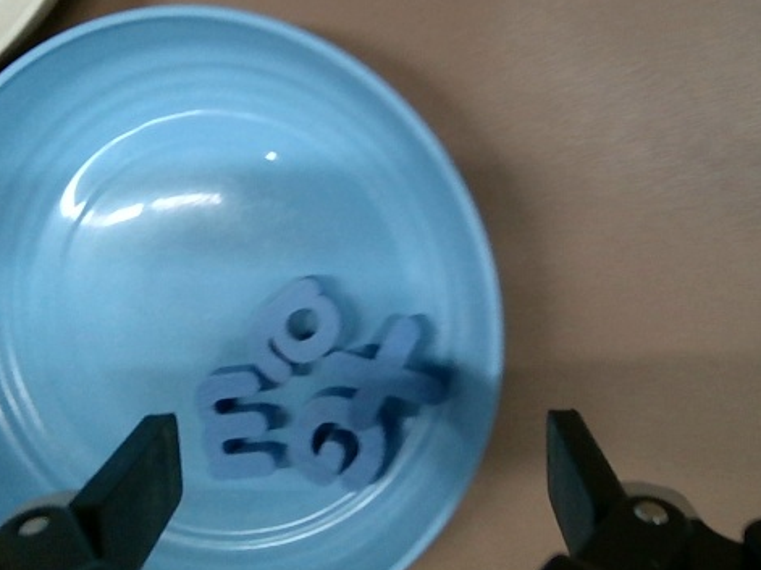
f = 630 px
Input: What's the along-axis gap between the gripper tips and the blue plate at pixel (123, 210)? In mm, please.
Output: Roughly 57 millimeters
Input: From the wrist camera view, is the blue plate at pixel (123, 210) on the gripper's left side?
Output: Yes
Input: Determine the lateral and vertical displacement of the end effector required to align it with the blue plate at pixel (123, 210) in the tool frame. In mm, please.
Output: 86 millimeters to the left, 47 millimeters up
